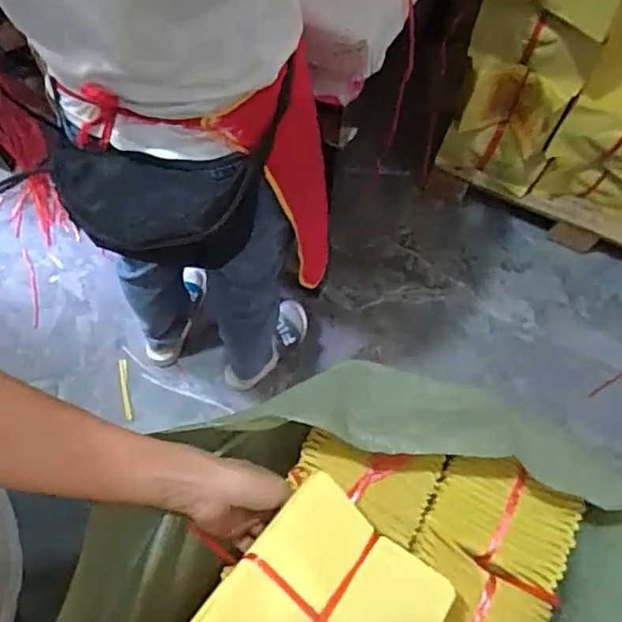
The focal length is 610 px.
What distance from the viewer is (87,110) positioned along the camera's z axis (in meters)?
0.62

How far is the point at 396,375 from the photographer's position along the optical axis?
0.54 m

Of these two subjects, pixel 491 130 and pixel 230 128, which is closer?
pixel 230 128

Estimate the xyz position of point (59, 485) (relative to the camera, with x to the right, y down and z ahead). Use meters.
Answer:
(-0.171, 0.118, 0.406)

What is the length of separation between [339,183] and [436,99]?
11.02 inches

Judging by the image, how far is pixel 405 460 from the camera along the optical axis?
538 mm

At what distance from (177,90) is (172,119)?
59 mm

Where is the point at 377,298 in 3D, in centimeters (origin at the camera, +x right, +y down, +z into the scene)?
(15.2, -3.1, 141.0)

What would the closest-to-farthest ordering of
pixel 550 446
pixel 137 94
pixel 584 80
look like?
pixel 550 446, pixel 137 94, pixel 584 80

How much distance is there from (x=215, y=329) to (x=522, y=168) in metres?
0.76

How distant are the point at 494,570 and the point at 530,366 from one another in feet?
3.00

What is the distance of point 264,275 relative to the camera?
0.86 meters

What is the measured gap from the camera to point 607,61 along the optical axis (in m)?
1.11

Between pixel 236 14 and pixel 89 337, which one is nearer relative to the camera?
pixel 236 14

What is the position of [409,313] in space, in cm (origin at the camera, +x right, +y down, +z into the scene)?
(22.5, 0.6, 140.2)

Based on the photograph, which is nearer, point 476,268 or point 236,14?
point 236,14

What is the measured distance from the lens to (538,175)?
1.34 meters

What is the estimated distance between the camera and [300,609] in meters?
0.37

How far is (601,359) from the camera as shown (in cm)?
138.0

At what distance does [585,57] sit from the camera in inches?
42.17

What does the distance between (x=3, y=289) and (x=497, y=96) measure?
1.18 meters

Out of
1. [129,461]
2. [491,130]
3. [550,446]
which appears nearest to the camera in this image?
[129,461]

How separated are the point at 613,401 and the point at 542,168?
528 millimetres
